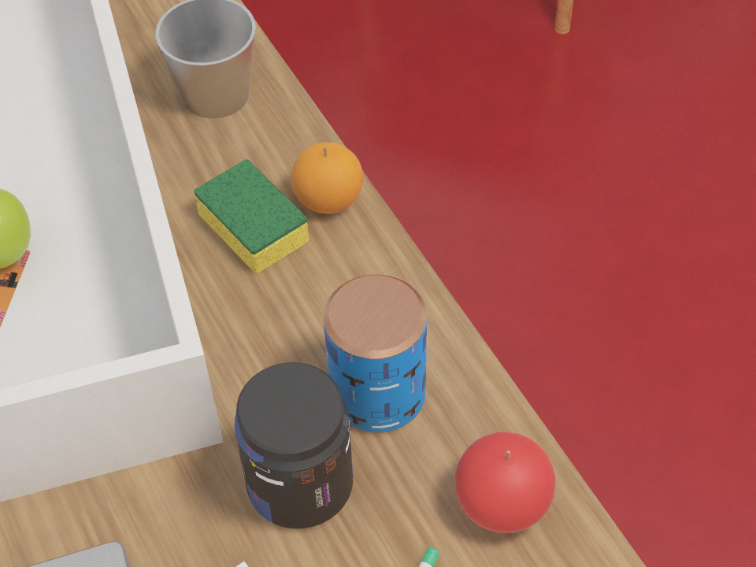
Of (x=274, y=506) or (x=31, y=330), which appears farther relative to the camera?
(x=31, y=330)

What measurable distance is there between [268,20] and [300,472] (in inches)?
68.33

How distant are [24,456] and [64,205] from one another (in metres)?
0.28

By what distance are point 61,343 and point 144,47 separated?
0.34 m

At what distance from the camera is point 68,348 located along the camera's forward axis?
1090mm

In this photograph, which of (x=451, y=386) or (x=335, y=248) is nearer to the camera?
(x=451, y=386)

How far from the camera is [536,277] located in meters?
2.17

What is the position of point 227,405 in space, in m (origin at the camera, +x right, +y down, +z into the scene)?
(-0.117, 0.094, 1.059)

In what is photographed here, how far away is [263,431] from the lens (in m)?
0.92

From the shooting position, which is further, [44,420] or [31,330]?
[31,330]

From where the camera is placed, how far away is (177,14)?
48.00 inches

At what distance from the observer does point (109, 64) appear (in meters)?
1.11

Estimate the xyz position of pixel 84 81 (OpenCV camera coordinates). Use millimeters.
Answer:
(-273, -188, 1270)

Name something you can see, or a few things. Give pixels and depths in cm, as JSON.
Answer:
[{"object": "cup", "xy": [209, 42], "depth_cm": 125.2}, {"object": "sponge", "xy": [251, 216], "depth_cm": 113.0}]

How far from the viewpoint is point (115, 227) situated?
3.820 ft

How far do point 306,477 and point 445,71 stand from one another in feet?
5.29

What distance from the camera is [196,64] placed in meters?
1.17

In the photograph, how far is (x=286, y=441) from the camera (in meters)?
0.91
